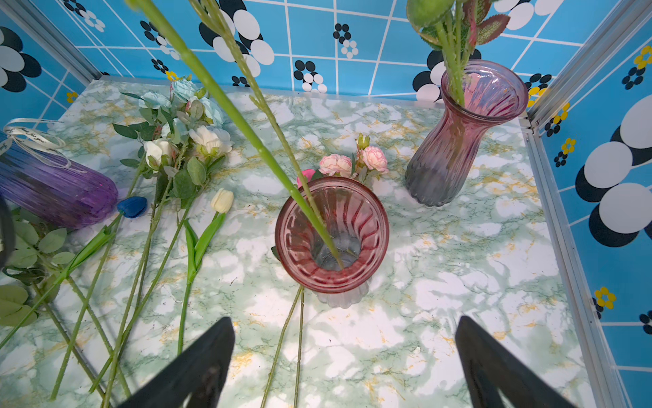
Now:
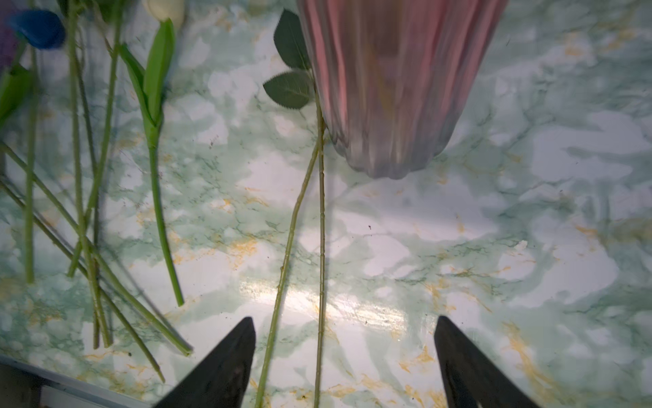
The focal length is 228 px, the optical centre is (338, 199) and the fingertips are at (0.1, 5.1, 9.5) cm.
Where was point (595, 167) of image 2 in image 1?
[446, 301]
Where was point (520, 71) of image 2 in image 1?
[405, 250]
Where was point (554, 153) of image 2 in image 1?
[425, 293]
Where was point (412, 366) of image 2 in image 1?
out of view
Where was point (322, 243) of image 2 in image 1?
[299, 353]
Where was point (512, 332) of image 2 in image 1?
out of view
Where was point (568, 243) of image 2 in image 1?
[441, 348]
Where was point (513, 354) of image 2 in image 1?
out of view
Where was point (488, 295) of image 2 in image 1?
[403, 387]
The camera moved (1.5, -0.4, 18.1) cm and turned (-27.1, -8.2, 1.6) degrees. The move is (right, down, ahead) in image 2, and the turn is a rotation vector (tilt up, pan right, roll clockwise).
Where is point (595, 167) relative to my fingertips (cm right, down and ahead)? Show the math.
In image 1: (446, 301)
Lens distortion: small
Without the rotation = (446, 301) rotated by (27.1, 8.2, -1.6) degrees = (479, 187)
Shift in x = 479 - 595 = -116 px
Pixels from centre = 479 - 338 = 141 px
Depth = (focal length × move right - pixels from centre × move ahead) / shift = (228 × 1.5 - 141 × 18.1) / (-116) = (342 - 2552.1) / (-116) = -2210.1 / (-116) = 19.1 cm
Right of the camera ≈ 21.5 cm
Down from the camera ≈ -2.5 cm
From the fingertips = (right, down, depth) - fingertips = (21.5, -2.5, 19.1) - (0.1, 5.1, 9.5) = (21.4, -7.6, 9.6) cm
Between the fingers? no
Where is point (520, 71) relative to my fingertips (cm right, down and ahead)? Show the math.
In image 1: (405, 250)
Lens distortion: small
Without the rotation = (405, 250) rotated by (27.1, 8.2, -1.6) degrees = (444, 137)
Shift in x = 444 - 520 = -76 px
Pixels from centre = 444 - 338 = 106 px
Depth = (focal length × move right - pixels from centre × move ahead) / shift = (228 × 1.5 - 106 × 18.1) / (-76) = (342 - 1918.6) / (-76) = -1576.6 / (-76) = 20.7 cm
Right of the camera ≈ 16.4 cm
Down from the camera ≈ -10.8 cm
From the fingertips = (right, down, depth) - fingertips = (16.4, -10.8, 20.7) - (0.1, 5.1, 9.5) = (16.3, -15.9, 11.2) cm
Between the fingers? no
